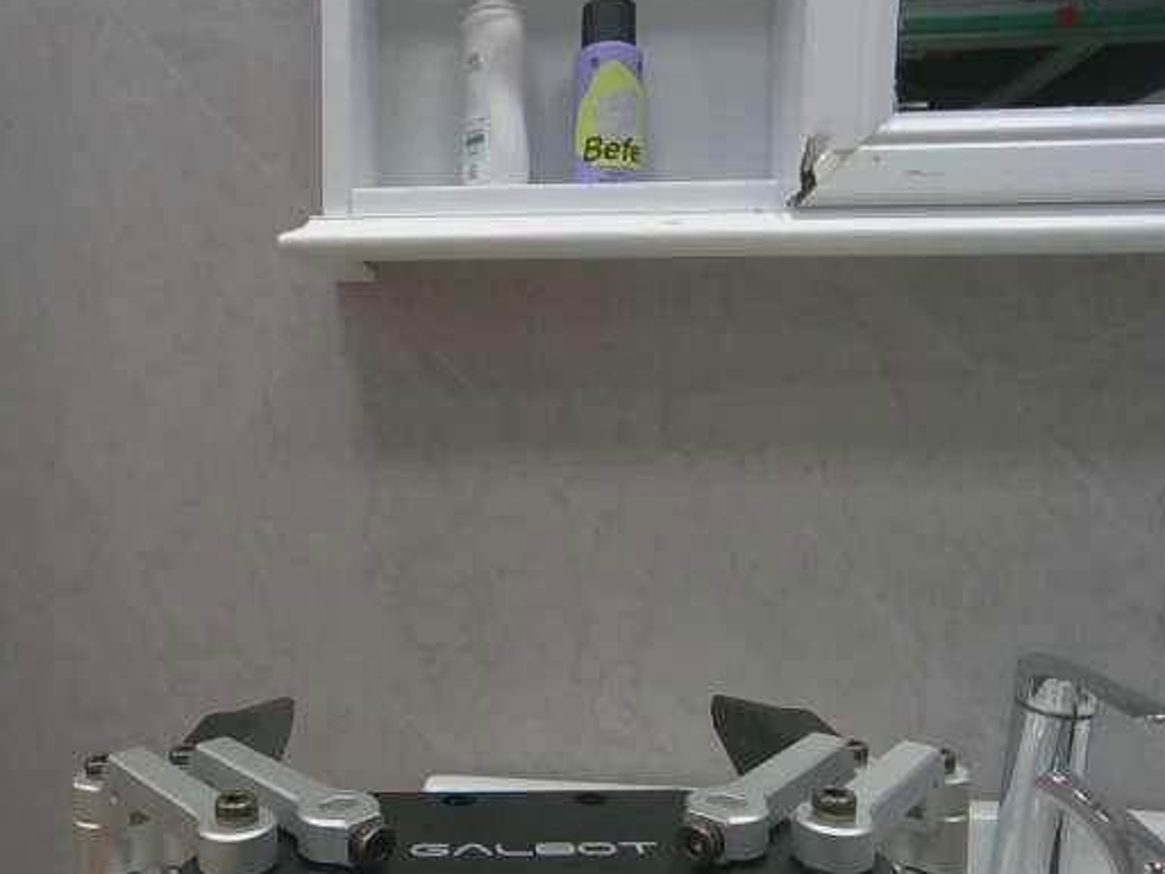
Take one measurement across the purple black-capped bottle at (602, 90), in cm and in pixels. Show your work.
Actual span ≈ 4.2 cm
Endpoints: (575, 90), (643, 90)
Apparent span = 643 - 575 = 68 px
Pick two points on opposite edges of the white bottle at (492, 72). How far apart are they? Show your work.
Actual span ≈ 3.7 cm
Endpoints: (466, 72), (523, 72)
Apparent span = 523 - 466 = 57 px
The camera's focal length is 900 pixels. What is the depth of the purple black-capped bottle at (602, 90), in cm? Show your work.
Depth = focal length × actual span / apparent span = 900 × 4.2 / 68 = 55.6 cm
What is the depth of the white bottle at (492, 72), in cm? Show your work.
Depth = focal length × actual span / apparent span = 900 × 3.7 / 57 = 58.4 cm
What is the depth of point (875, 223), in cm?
48.8
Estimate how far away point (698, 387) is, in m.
0.62
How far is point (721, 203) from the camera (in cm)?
51.2
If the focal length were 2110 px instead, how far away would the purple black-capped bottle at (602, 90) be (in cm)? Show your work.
Depth = focal length × actual span / apparent span = 2110 × 4.2 / 68 = 130.3 cm
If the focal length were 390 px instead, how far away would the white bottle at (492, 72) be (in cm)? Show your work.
Depth = focal length × actual span / apparent span = 390 × 3.7 / 57 = 25.3 cm
